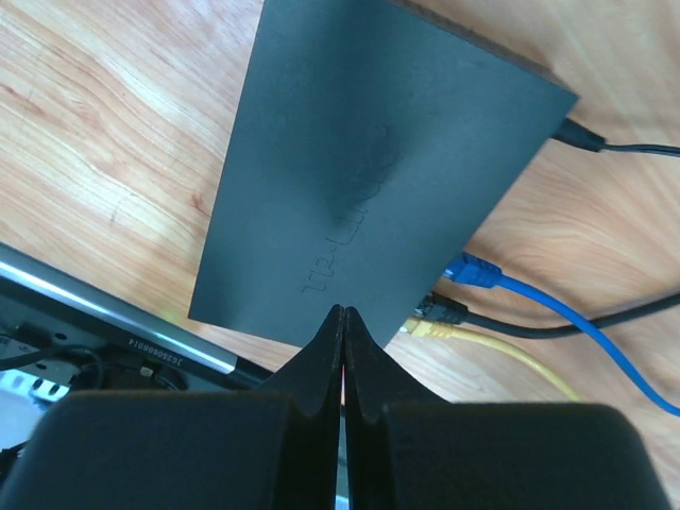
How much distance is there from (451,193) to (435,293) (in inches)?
2.80

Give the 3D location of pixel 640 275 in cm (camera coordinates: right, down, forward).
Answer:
(15.1, 0.9, 21.2)

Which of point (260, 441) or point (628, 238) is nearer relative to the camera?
point (260, 441)

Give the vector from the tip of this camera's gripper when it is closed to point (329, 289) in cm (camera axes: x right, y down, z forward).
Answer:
(-0.7, -0.6, 3.6)

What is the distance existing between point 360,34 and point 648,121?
120 millimetres

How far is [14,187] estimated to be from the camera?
0.181 meters

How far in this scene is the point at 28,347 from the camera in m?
0.252

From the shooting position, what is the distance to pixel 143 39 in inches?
5.54

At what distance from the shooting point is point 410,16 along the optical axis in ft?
0.368

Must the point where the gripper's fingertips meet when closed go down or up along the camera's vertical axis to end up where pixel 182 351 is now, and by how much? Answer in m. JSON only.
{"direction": "down", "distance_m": 0.038}

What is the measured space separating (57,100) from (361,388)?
0.525ft

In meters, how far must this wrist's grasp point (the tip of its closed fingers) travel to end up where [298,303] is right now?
0.047

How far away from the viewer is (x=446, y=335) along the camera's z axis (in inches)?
8.75

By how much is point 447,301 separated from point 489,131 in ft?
0.320

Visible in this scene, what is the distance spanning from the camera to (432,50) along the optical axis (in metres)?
0.118

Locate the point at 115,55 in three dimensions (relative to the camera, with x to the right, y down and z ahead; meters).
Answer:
(-0.082, -0.071, 0.144)

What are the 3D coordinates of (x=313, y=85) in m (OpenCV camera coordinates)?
(-0.010, -0.052, 0.125)

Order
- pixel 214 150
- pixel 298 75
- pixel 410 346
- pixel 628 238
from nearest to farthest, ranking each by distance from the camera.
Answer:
pixel 298 75, pixel 214 150, pixel 628 238, pixel 410 346

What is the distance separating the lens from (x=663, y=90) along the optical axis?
15.0 centimetres

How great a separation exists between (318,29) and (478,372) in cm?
23.0

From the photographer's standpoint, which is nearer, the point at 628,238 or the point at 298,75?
the point at 298,75

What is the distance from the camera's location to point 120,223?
19.4 centimetres

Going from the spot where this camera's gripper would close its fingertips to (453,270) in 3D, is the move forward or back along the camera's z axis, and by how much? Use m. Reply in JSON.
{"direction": "forward", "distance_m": 0.038}

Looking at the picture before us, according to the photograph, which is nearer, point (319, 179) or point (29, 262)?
point (319, 179)

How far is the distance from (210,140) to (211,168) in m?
0.013

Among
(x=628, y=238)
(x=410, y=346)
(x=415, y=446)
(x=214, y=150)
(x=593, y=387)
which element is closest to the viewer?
(x=415, y=446)

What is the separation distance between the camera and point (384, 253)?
0.171 meters
